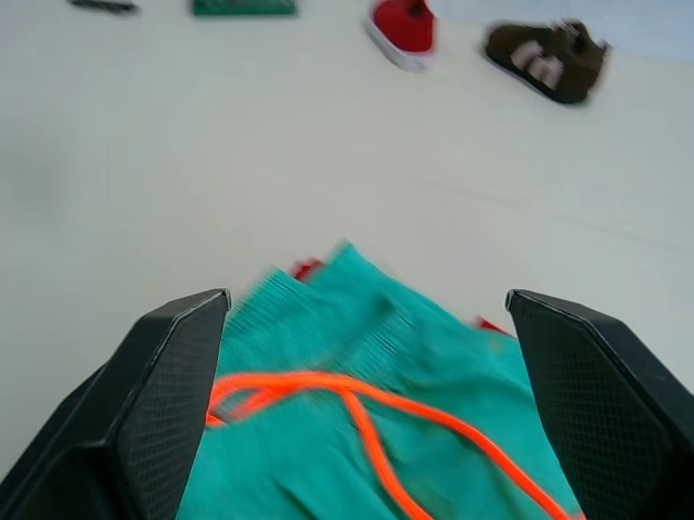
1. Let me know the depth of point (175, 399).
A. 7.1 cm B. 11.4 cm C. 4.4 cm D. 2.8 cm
A. 7.1 cm
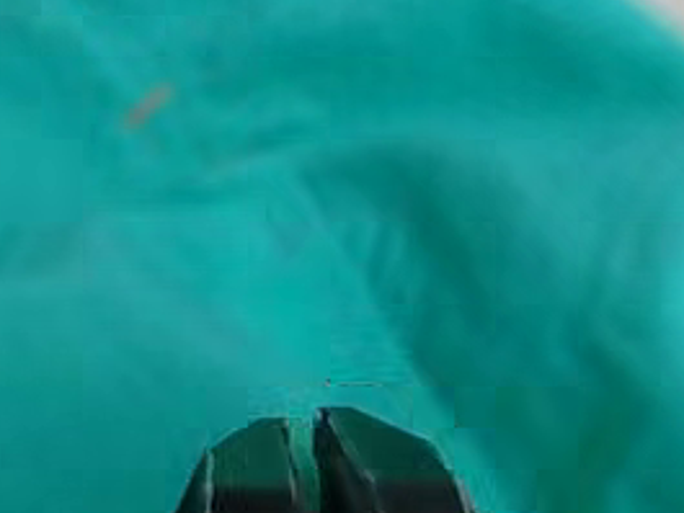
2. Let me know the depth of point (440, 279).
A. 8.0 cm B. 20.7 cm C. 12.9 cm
C. 12.9 cm
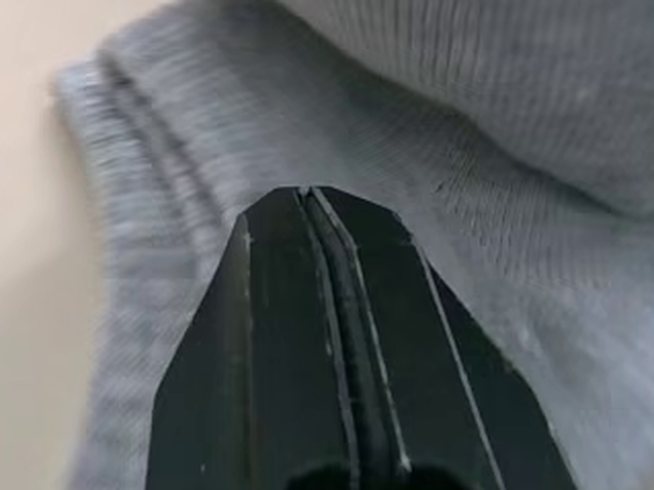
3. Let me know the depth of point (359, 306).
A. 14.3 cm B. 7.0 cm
B. 7.0 cm
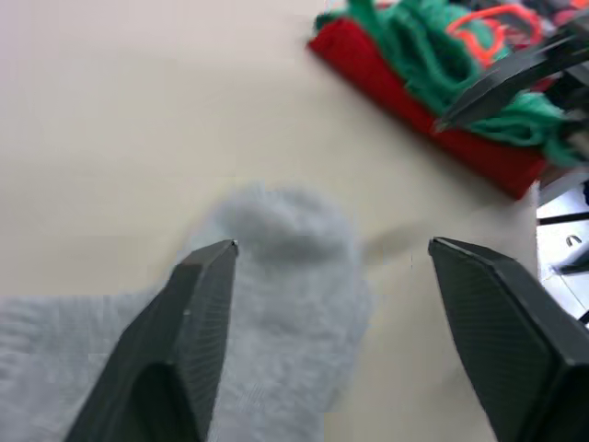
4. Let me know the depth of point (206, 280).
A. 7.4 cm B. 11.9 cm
A. 7.4 cm
